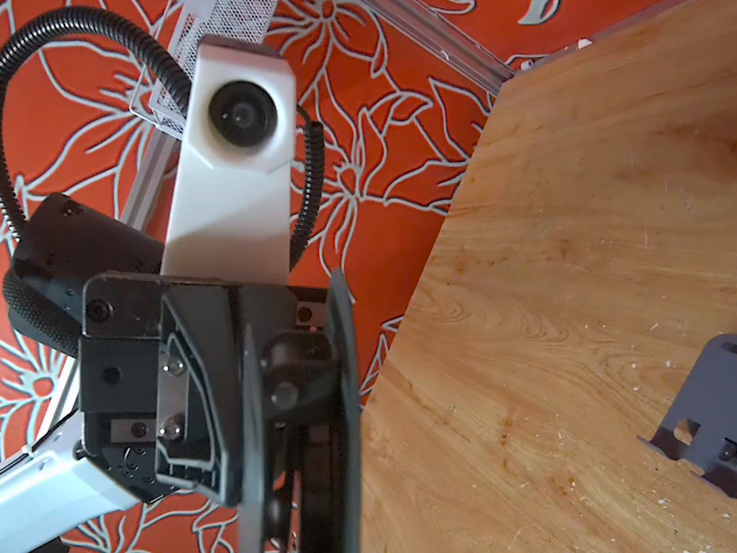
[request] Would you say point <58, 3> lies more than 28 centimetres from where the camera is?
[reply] yes
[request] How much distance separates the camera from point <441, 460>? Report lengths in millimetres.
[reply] 553
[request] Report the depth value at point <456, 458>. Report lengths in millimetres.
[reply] 532
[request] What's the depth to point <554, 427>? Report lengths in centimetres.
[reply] 43.3
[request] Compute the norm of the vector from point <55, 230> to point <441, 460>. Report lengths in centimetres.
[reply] 45.3
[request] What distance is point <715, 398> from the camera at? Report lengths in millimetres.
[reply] 310
